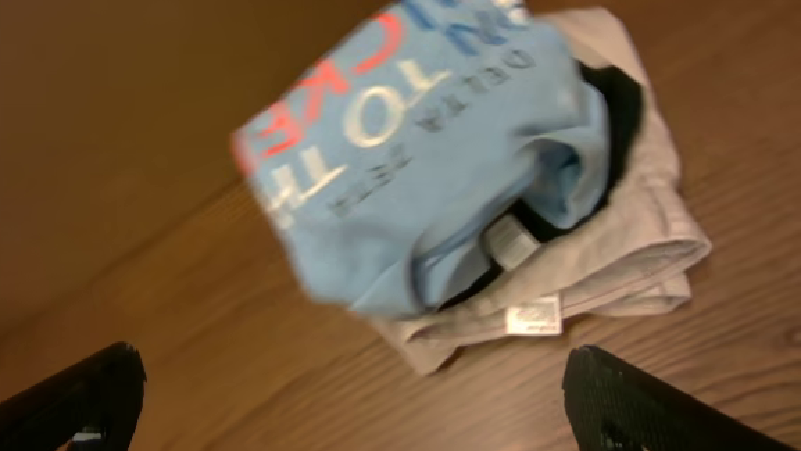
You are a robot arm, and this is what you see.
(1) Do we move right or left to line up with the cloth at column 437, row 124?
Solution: right
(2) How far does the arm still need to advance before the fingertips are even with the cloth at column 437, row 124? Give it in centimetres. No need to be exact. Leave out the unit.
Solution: 18
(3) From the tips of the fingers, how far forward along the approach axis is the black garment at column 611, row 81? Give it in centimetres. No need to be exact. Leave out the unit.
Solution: 23
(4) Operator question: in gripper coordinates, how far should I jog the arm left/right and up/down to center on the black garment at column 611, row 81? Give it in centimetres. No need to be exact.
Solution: 17 to the right; 2 up
